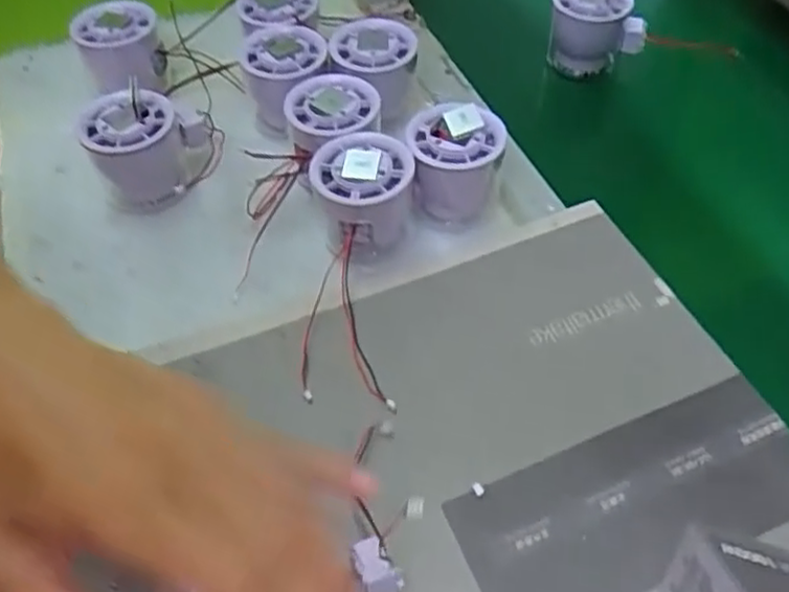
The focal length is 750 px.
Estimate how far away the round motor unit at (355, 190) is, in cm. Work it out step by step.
Edges: (363, 131), (363, 246)
Physical size ≈ 6.5 cm
Size in the image = 246 - 131 = 115 px
Depth = focal length · physical size / size in the image = 750 · 6.5 / 115 = 42.4 cm
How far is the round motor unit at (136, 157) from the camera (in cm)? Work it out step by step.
Edges: (76, 137), (213, 137)
Physical size ≈ 8.5 cm
Size in the image = 213 - 76 = 137 px
Depth = focal length · physical size / size in the image = 750 · 8.5 / 137 = 46.5 cm
